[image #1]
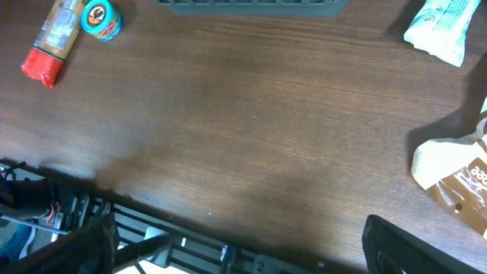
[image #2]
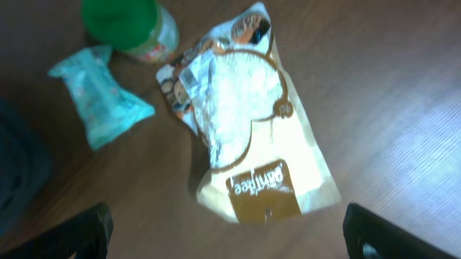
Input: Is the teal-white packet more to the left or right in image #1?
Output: right
